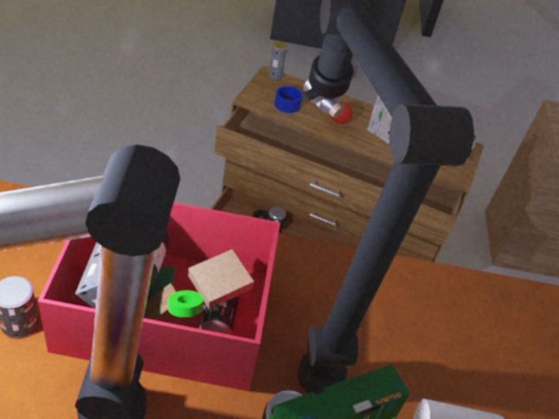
Report the depth value at the can located at 16,306. Report lengths in metres.
Answer:
1.23 meters
distance camera the box located at 220,278
Report lengths in metres.
Answer:
1.35 meters
How much further from the lens than the point at 127,226 is the point at 436,183? Report lengths in metres.
Answer:
1.59 meters
Can you tell how far the point at 321,350 is from the camera? Report lengths in metres.
Answer:
1.22 meters
